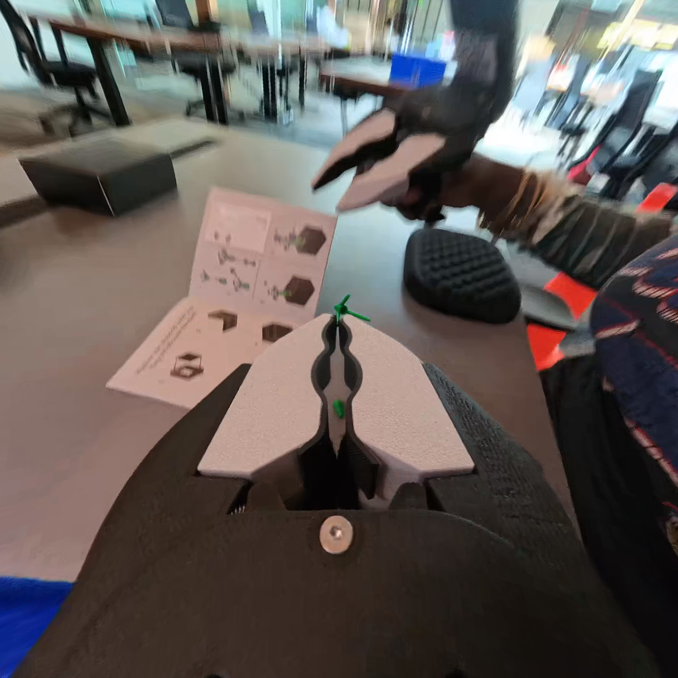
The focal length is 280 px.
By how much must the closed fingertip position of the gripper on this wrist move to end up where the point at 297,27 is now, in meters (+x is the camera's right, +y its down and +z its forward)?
(-0.688, -5.112, 4.537)

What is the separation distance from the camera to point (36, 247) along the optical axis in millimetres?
289

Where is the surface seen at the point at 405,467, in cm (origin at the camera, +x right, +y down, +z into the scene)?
(1.5, 2.9, 6.4)

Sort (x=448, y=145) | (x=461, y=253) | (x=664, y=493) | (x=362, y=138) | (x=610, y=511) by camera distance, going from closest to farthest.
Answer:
(x=664, y=493), (x=610, y=511), (x=448, y=145), (x=362, y=138), (x=461, y=253)

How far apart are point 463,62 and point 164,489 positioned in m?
0.32

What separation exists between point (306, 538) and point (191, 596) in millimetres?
18

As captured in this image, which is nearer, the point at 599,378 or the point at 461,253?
the point at 599,378

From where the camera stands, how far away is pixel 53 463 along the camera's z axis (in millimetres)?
161

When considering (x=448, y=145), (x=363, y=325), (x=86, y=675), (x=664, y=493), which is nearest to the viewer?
(x=86, y=675)

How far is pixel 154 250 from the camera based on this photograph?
1.016ft

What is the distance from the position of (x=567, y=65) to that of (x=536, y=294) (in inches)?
251.23

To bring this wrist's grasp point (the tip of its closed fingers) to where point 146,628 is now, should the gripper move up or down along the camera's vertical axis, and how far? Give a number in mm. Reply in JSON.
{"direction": "down", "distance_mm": 50}

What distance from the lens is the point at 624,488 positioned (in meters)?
0.17

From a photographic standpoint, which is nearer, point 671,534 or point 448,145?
point 671,534

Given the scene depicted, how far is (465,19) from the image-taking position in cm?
19.2

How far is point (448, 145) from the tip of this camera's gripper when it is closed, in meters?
0.17

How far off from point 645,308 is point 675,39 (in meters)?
7.06

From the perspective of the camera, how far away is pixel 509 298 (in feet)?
0.97

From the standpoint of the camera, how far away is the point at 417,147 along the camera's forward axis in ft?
0.69

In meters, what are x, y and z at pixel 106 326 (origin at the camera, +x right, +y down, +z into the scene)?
(-0.190, -0.010, 0.232)

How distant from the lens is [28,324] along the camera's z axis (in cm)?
22.4

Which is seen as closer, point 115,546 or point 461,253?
point 115,546

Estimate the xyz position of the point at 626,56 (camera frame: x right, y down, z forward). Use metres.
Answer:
(3.866, -3.790, 3.819)

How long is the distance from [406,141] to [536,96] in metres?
6.42

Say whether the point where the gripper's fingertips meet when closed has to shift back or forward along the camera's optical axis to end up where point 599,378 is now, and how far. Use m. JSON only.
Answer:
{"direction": "forward", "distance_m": 0.078}

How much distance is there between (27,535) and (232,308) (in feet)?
0.59

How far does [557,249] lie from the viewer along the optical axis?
0.32 metres
